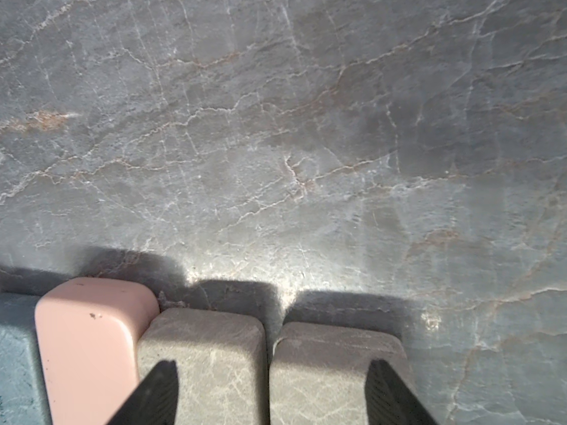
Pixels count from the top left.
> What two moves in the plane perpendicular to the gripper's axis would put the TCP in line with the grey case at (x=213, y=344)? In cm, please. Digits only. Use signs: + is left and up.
2.7, -4.9
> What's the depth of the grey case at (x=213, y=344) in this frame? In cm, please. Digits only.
16.6
